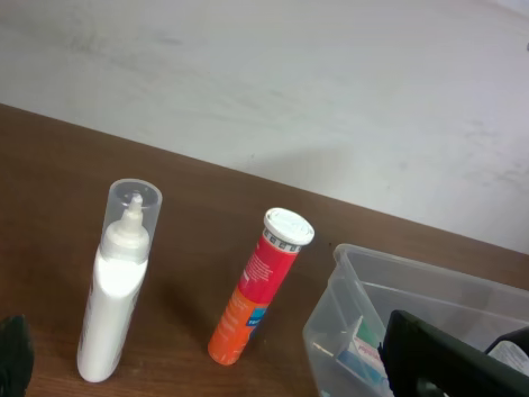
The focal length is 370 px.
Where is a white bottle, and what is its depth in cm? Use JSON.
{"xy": [136, 197], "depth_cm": 20.1}
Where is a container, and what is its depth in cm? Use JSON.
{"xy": [381, 282], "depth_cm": 32.7}
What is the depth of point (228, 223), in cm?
48.4
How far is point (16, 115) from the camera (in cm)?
54.6
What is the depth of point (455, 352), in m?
0.070
